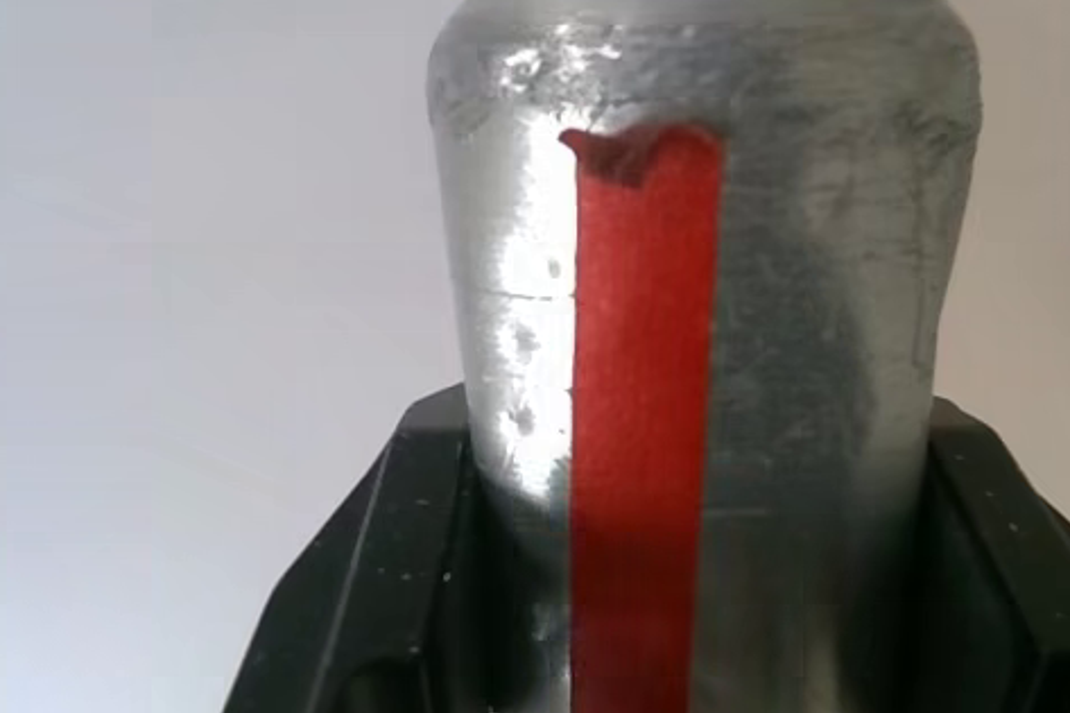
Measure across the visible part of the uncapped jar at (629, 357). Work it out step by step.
True size ~ 3.6 cm
Opposite edges: (464, 362), (935, 349)
Size in pixels = sqrt((935 - 464)**2 + (362 - 349)**2) = 471 px
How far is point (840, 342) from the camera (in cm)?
6.1
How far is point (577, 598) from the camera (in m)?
0.068
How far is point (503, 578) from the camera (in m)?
0.073
